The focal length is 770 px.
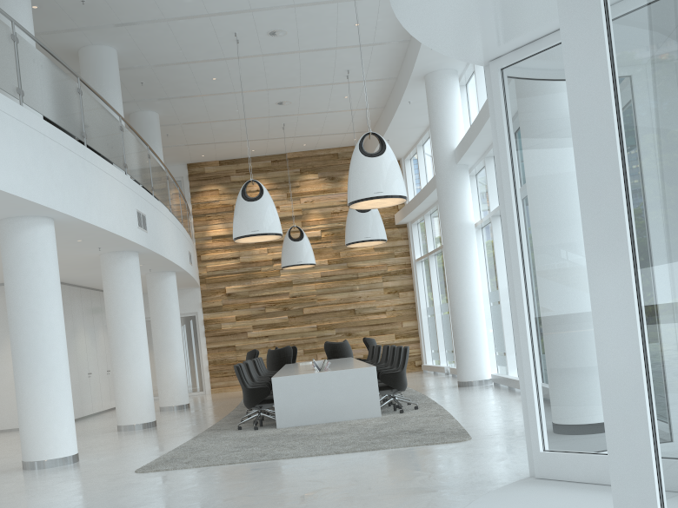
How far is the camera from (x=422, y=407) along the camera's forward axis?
11.5m

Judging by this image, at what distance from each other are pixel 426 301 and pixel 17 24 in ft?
48.2

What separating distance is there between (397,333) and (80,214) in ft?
43.7

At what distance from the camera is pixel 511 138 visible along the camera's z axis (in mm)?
5794

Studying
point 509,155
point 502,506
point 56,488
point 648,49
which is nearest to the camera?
point 648,49

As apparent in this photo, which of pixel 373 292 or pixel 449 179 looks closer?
pixel 449 179

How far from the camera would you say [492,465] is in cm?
628

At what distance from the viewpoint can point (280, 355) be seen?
58.5ft

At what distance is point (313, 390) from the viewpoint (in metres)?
10.8

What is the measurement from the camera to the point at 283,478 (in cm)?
671

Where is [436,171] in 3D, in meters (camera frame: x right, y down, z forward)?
(1.91, -1.60, 15.30)

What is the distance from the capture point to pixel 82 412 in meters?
17.2

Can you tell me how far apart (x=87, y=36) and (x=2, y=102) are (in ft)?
17.7

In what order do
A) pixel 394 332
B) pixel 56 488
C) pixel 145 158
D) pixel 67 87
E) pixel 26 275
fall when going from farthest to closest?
pixel 394 332 > pixel 145 158 > pixel 67 87 > pixel 26 275 > pixel 56 488

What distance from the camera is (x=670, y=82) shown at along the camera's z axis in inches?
103

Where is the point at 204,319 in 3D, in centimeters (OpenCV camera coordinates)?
(-388, 189, 2219)

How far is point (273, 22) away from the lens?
13639 mm

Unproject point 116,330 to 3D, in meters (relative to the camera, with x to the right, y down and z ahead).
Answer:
(-3.82, 1.32, 13.21)

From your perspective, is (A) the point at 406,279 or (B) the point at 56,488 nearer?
(B) the point at 56,488

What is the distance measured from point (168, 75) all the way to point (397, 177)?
6579mm

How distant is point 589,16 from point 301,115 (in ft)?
54.9

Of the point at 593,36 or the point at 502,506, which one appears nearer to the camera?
the point at 593,36

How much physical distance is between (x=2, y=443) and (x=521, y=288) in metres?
10.9
